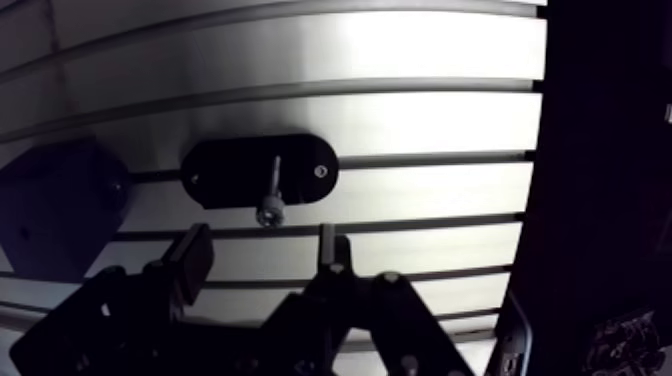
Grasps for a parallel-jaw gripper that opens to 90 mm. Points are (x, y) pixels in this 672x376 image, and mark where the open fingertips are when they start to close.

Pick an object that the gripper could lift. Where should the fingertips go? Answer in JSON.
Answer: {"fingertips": [[231, 218], [233, 122]]}

